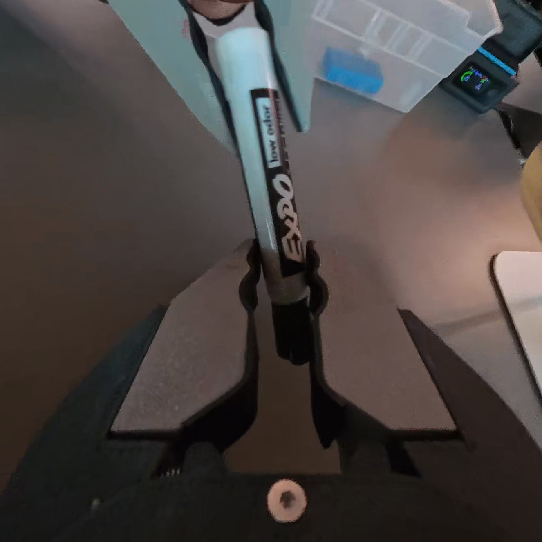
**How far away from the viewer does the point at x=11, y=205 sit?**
Its depth is about 7.6 inches.

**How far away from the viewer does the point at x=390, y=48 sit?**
Its depth is about 11.4 inches.

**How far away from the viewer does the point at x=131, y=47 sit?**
Its depth is about 10.4 inches.

